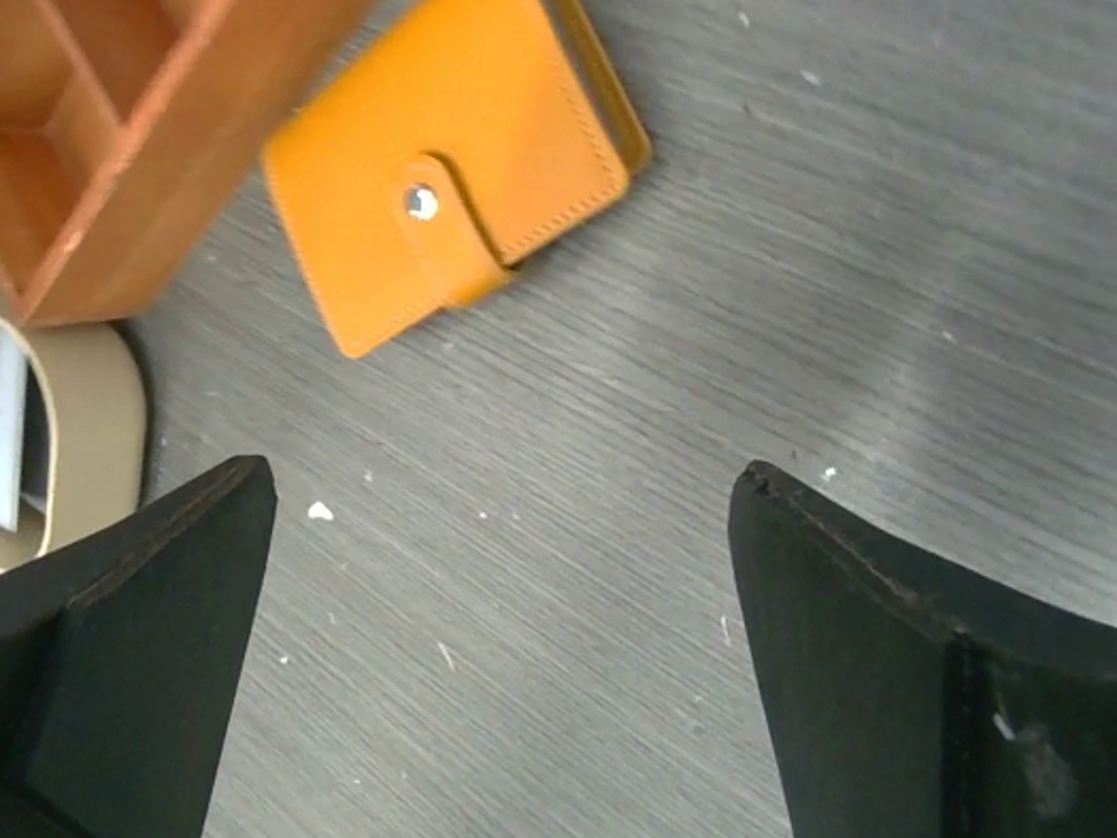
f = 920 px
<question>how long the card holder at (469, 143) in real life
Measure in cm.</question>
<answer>Approximately 10.5 centimetres</answer>
